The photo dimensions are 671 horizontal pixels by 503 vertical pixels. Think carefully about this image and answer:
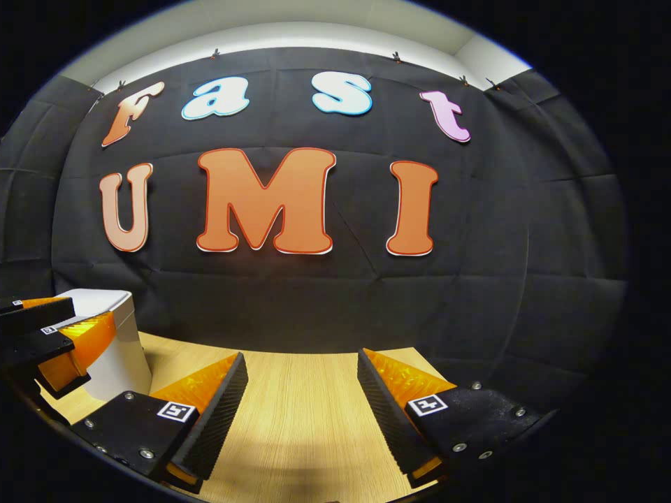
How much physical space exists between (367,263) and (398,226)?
0.502 feet

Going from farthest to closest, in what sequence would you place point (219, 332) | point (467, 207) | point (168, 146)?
point (467, 207), point (219, 332), point (168, 146)

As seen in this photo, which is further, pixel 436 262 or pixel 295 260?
pixel 436 262

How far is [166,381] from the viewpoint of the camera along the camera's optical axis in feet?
1.219

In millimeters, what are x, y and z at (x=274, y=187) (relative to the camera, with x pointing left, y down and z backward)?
(155, -193, -546)

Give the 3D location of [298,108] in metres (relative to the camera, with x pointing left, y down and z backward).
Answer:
(0.086, -0.484, -0.527)

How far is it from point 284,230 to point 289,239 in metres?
0.031

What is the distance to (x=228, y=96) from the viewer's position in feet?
1.587

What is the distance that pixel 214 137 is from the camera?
493 millimetres

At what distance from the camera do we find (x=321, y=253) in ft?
1.986

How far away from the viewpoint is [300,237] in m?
0.585

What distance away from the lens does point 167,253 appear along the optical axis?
516mm

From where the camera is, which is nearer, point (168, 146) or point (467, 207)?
point (168, 146)

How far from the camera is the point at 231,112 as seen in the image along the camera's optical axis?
49.4 cm

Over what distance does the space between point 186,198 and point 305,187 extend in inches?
13.29

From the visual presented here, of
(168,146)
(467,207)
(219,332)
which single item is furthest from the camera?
(467,207)

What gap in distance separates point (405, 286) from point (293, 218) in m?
0.418

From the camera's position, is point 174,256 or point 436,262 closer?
point 174,256

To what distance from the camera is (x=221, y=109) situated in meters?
0.486

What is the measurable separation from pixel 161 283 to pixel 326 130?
2.386 feet

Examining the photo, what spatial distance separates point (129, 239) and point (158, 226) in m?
0.137

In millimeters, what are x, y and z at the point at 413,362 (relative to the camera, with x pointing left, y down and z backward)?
(-300, 440, -675)

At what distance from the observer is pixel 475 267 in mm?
725
